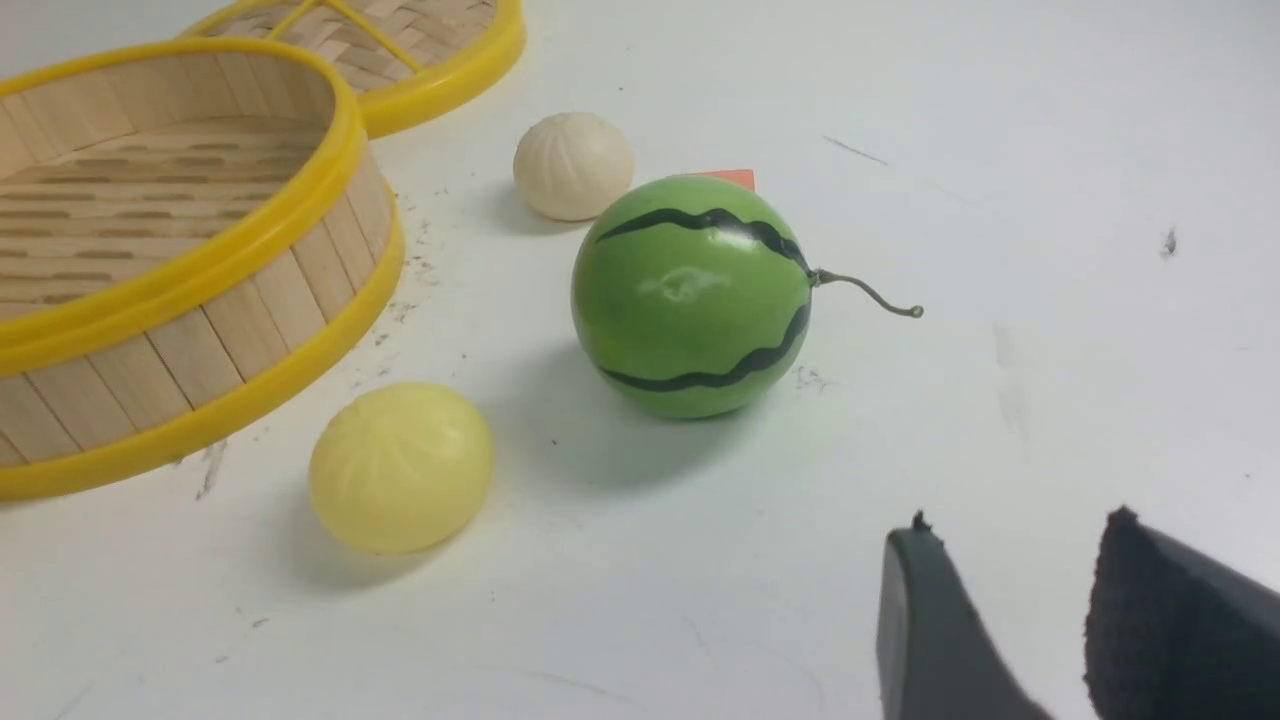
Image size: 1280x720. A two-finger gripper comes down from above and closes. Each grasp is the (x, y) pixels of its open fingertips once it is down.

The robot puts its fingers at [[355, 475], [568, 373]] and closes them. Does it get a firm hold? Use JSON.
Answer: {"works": false, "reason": "finger_hits_object"}

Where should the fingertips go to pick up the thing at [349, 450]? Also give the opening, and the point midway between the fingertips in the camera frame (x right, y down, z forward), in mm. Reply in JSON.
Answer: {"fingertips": [[292, 547], [528, 438]], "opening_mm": 77, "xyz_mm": [-76, 36, 284]}

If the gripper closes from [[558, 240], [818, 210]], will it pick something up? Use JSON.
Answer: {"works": false, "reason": "slips"}

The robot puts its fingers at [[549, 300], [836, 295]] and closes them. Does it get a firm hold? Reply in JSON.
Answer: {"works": true}

